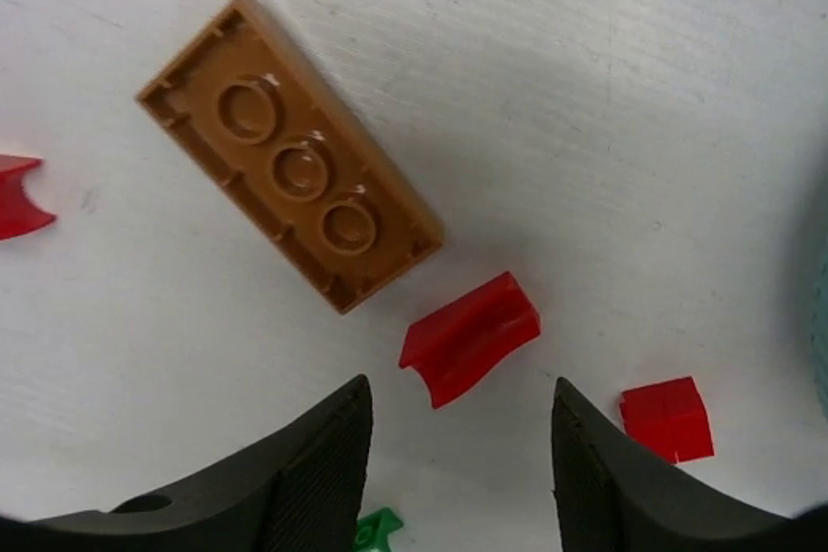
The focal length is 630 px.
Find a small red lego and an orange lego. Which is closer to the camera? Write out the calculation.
Small red lego: at (466, 337), depth ≈ 15.7 cm
Orange lego: at (238, 98), depth ≈ 13.3 cm
Depths: 13.3 < 15.7
Closer: orange lego
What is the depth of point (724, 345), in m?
0.168
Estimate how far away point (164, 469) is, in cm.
19.7
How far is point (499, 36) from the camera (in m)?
0.133
